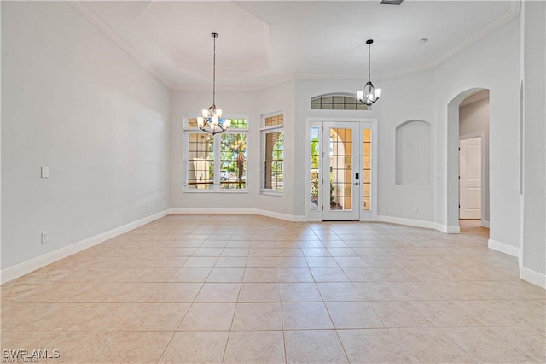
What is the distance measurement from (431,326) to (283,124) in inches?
211

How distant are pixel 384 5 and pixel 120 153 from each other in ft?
15.9

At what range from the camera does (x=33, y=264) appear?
306 cm

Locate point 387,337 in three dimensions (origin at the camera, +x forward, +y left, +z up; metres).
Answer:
(1.85, -0.80, -1.07)

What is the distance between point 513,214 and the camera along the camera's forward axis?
12.6 ft

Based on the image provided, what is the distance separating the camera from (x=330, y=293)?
2525mm

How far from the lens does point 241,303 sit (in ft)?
7.63

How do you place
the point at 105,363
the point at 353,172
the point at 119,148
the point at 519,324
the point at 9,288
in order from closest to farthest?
the point at 105,363 → the point at 519,324 → the point at 9,288 → the point at 119,148 → the point at 353,172

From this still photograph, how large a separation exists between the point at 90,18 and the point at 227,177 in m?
4.45

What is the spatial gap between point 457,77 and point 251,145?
4.77 metres

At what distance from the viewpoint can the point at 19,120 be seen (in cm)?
287

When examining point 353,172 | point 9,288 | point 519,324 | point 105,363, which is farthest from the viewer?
point 353,172

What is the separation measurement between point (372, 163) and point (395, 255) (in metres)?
3.09

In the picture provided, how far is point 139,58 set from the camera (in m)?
5.36

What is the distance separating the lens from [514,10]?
368 centimetres

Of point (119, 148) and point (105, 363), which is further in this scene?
point (119, 148)

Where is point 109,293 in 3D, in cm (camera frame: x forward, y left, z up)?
(251, 153, -105)

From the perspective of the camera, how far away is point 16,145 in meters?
2.84

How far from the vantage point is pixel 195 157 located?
7461 mm

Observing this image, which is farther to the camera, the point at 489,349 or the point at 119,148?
the point at 119,148

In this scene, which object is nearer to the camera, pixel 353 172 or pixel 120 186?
pixel 120 186

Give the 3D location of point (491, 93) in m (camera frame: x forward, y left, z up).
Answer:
(4.19, -3.44, 1.39)

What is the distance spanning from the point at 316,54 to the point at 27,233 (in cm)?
530
